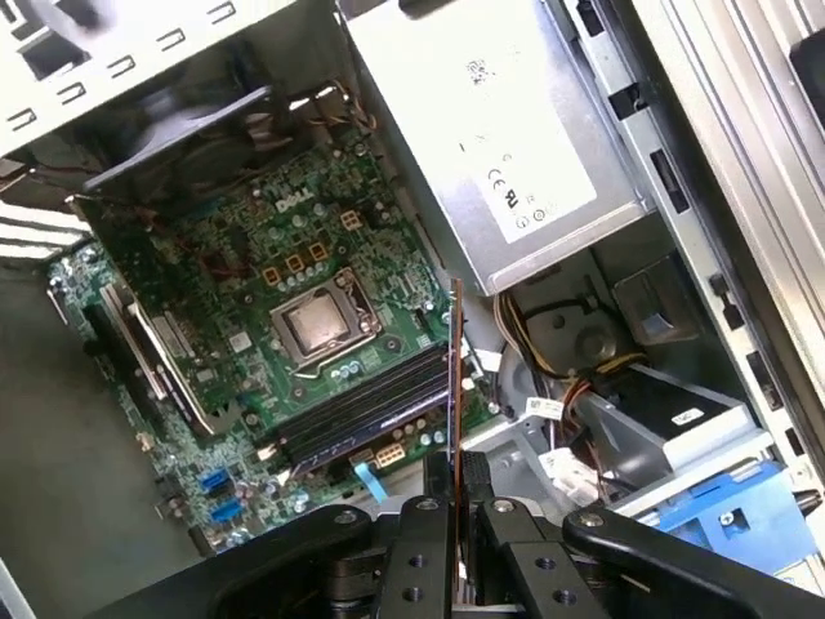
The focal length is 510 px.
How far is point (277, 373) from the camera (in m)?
0.364
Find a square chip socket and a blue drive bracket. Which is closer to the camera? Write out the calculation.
Square chip socket: at (328, 321), depth: about 35.7 cm
Blue drive bracket: at (745, 519), depth: about 21.2 cm
Comparison: 21.2 < 35.7
Answer: blue drive bracket
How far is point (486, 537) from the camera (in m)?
0.112
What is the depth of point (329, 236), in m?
0.357
